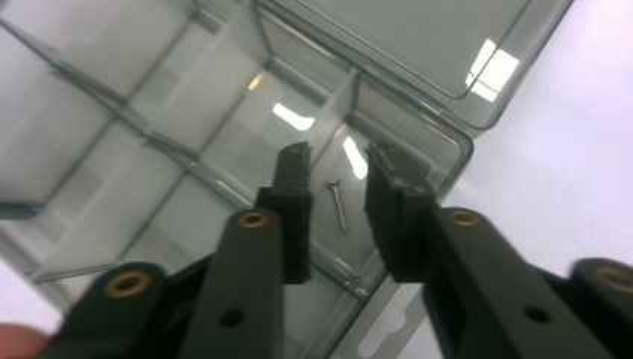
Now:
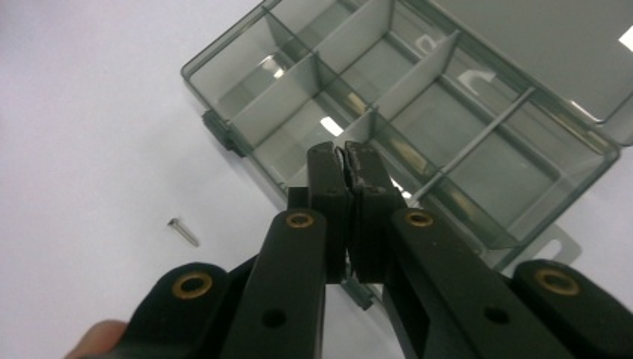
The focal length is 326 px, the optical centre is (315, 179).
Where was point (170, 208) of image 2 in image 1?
out of view
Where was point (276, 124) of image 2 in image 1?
[69, 164]
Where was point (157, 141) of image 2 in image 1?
out of view
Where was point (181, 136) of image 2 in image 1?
out of view
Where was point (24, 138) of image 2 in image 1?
out of view
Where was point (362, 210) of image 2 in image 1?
on the gripper
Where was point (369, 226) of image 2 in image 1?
on the gripper
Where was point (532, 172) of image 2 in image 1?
hidden
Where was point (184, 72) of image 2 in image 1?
out of view
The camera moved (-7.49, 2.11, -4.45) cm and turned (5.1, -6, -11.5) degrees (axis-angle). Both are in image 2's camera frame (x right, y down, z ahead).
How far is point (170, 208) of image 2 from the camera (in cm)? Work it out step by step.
In image 1: out of view, so can't triangulate
Estimated depth ≈ 21.7 cm
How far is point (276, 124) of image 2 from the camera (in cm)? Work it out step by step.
In image 1: (69, 164)
Lens distortion: small
With the camera's turn undone = (69, 164) rotated by (-5.1, 6, 11.5) degrees = (124, 151)
Parallax in x = 124 - 276 = -152 px
Pixels from centre = 124 - 315 = -191 px
Depth = (focal length * move right - pixels from centre * move ahead) / parallax = (326 * (-7.49) - (-191) * (-4.45)) / (-152) = (-2441.74 - 849.95) / (-152) = -3291.69 / (-152) = 21.7 cm
